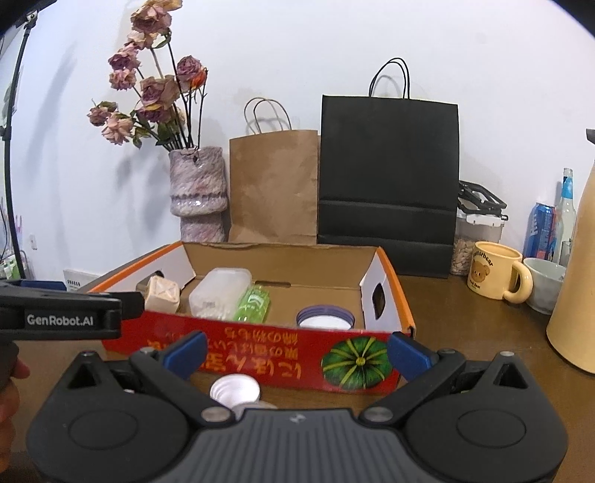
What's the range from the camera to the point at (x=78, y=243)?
87.7 centimeters
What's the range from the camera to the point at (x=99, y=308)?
11.9 centimeters
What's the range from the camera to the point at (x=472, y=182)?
49.6 centimeters
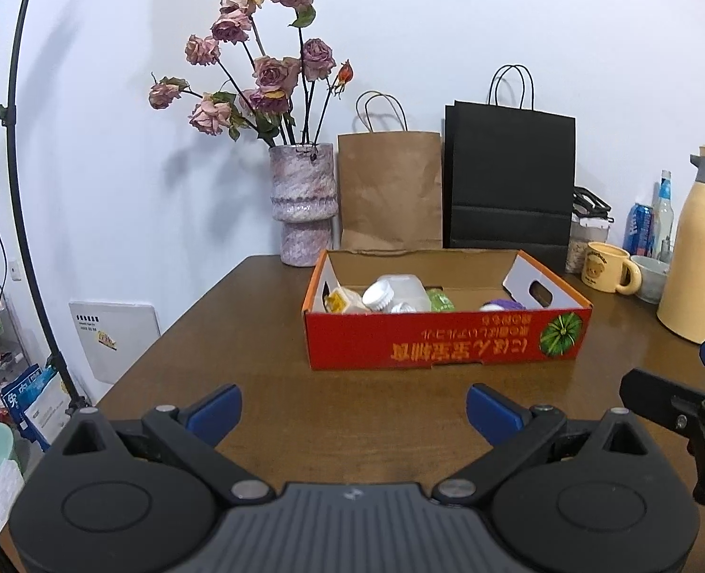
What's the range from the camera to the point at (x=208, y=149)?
74.7 centimeters
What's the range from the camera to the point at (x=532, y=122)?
55.7 centimeters
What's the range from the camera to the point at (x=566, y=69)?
58.1 centimeters
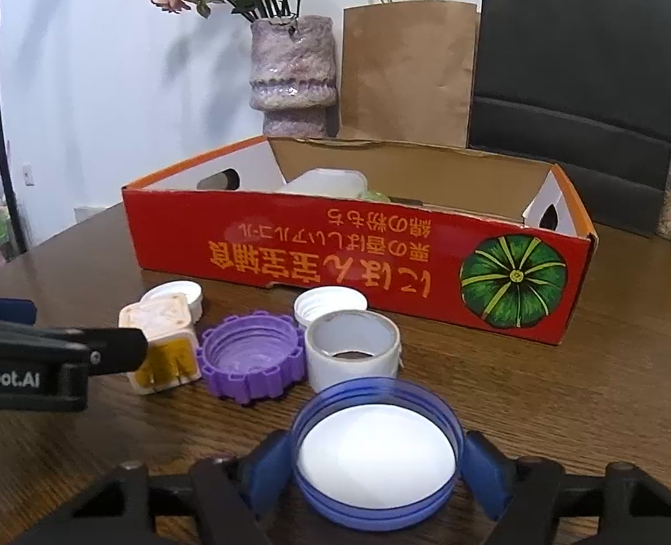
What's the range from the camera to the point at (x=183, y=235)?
29.5 centimeters
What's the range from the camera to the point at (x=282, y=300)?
27.5 centimeters
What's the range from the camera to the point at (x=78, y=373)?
10.2 centimeters
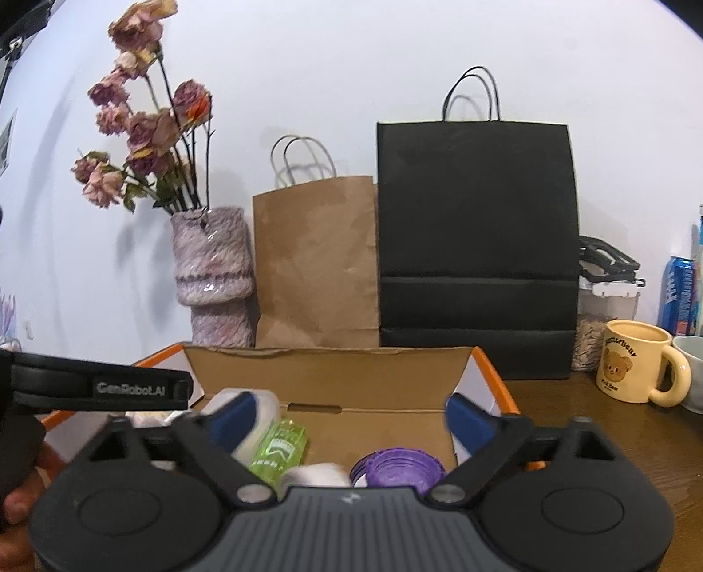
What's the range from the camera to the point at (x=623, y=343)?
27.3 centimeters
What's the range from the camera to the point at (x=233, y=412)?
10.4 centimeters
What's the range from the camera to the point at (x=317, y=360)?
32.7 centimeters
